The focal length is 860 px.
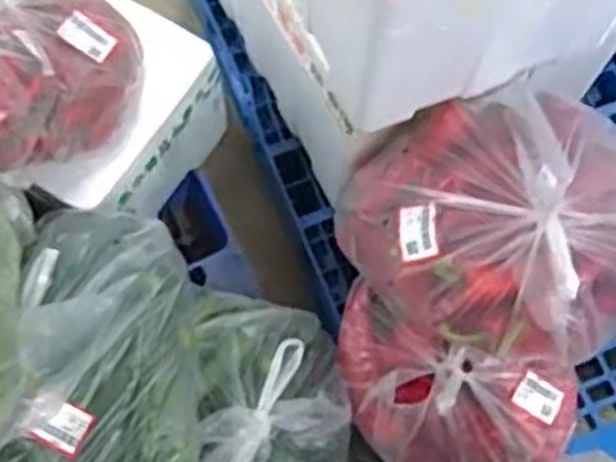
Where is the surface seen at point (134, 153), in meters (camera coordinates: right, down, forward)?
(-0.232, -0.103, 1.132)

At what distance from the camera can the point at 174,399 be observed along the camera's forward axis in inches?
39.38

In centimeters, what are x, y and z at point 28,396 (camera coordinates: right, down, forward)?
(-30.0, 17.7, 91.0)

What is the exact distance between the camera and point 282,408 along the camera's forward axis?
1.06 metres

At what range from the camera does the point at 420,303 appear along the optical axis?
1039 mm

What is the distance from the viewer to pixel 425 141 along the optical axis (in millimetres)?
1012

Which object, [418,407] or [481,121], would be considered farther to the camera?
[418,407]

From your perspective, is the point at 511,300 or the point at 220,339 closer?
the point at 511,300

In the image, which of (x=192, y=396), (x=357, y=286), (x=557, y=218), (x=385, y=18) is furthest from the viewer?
(x=357, y=286)

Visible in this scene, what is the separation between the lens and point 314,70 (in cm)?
107.5

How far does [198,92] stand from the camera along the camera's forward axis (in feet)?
3.92

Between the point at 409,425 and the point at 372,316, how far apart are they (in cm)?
14.9

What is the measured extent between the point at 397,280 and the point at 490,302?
4.41 inches

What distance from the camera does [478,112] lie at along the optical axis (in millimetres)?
989

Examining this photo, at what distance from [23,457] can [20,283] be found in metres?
0.19

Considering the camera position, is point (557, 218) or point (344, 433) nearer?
point (557, 218)

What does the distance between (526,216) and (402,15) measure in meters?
0.29

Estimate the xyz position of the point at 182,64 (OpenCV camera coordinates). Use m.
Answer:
(-0.172, -0.227, 1.161)

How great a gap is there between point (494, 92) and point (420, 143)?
0.334 ft

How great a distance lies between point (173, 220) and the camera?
144.8 centimetres

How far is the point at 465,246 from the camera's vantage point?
967 millimetres

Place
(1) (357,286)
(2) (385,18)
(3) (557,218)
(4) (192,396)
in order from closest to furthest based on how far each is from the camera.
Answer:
(2) (385,18) < (3) (557,218) < (4) (192,396) < (1) (357,286)
